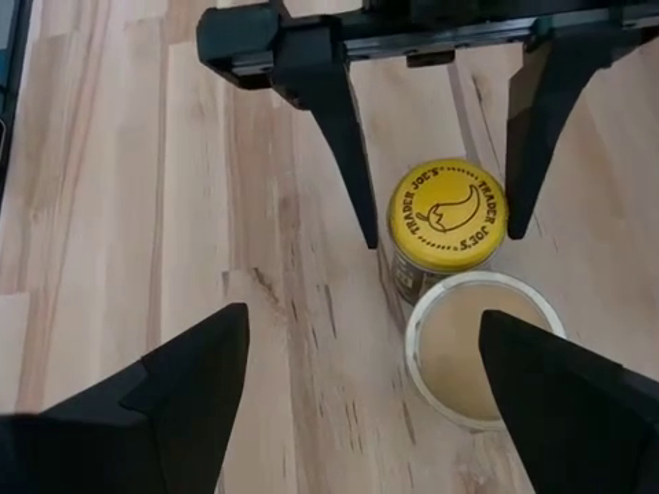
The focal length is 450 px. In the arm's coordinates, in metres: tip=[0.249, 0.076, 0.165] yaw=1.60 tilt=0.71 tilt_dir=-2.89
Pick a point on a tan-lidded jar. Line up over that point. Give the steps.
Tan-lidded jar: pixel (444, 361)
Going straight down, the gripper lands at: (396, 373)
Error right in the image ≈ 0.021 m
Error up in the image ≈ -0.003 m
Image right, in the arm's axes = (cos(yaw), sin(yaw)) = (cos(1.60), sin(1.60)) = (-0.029, 1.000)
Image up, in the arm's axes = (-sin(yaw), cos(yaw)) = (-1.000, -0.029)
Move = error right · image right + error up · image up = 0.021 · (-0.029, 1.000) + (-0.003) · (-1.000, -0.029) = (0.002, 0.021) m
New position = tip + move = (0.249, 0.076) + (0.002, 0.021) = (0.251, 0.097) m
Distance to move = √(0.002² + 0.021²) = 0.021 m
Already lined up (within 0.02 m)? 0.021 ≥ 0.02, so no
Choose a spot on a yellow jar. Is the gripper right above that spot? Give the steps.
Yellow jar: pixel (448, 210)
Going straight down, the gripper lands at: (396, 373)
Error right in the image ≈ 0.028 m
Error up in the image ≈ 0.058 m
Image right, in the arm's axes = (cos(yaw), sin(yaw)) = (cos(1.60), sin(1.60)) = (-0.029, 1.000)
Image up, in the arm's axes = (-sin(yaw), cos(yaw)) = (-1.000, -0.029)
Move = error right · image right + error up · image up = 0.028 · (-0.029, 1.000) + 0.058 · (-1.000, -0.029) = (-0.059, 0.026) m
New position = tip + move = (0.249, 0.076) + (-0.059, 0.026) = (0.190, 0.102) m
Distance to move = √((-0.059)² + 0.026²) = 0.064 m
Lined up (within 0.02 m)? 0.064 ≥ 0.02, so no
